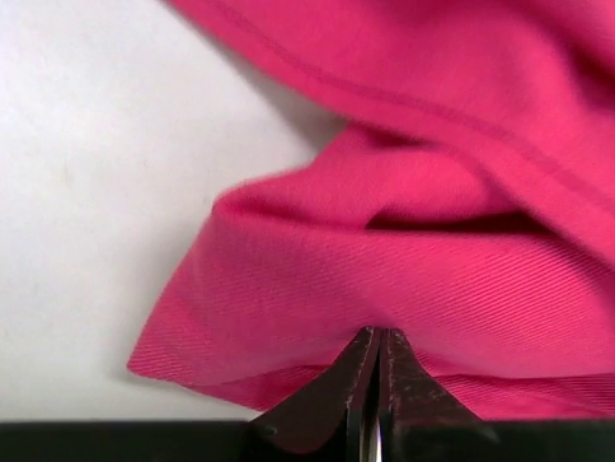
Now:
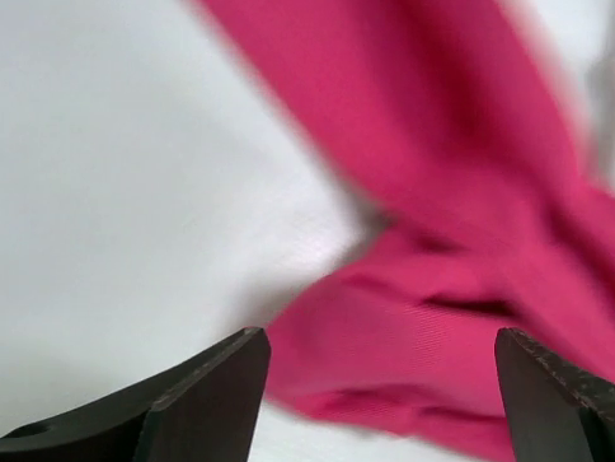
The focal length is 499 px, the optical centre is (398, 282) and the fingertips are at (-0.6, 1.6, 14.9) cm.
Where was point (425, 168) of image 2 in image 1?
[391, 40]
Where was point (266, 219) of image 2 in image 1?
[175, 148]
